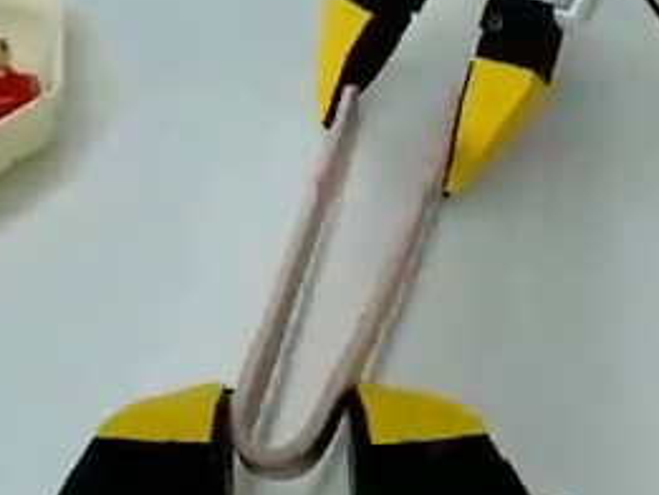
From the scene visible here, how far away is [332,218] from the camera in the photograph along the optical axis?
0.177 m

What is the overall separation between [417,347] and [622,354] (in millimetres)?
67

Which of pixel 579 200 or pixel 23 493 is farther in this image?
pixel 579 200

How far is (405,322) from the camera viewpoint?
154 mm

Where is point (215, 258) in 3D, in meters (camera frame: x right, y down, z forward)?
(-0.035, 0.004, 0.163)

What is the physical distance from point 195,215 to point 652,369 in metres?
0.158

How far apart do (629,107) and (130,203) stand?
23.2 centimetres

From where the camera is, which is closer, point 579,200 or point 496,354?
point 496,354

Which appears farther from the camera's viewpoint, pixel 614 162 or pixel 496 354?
pixel 614 162

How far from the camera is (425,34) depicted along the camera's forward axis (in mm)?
257

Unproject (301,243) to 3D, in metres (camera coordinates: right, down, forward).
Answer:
(-0.008, -0.001, 0.161)

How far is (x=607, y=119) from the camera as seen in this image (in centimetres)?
22.2

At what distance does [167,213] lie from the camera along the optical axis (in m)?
0.173

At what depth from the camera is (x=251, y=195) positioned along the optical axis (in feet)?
0.594

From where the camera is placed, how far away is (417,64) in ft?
0.781

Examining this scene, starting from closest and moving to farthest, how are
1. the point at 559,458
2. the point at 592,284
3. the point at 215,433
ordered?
the point at 215,433 < the point at 559,458 < the point at 592,284

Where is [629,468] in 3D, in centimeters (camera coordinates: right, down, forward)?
(8.5, 6.6, 12.5)

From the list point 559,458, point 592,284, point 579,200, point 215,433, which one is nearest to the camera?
point 215,433

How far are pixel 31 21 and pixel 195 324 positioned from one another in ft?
0.637

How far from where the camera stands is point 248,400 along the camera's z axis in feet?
0.421

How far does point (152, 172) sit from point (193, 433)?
4.49 inches

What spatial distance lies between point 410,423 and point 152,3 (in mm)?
262

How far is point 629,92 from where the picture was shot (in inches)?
9.43
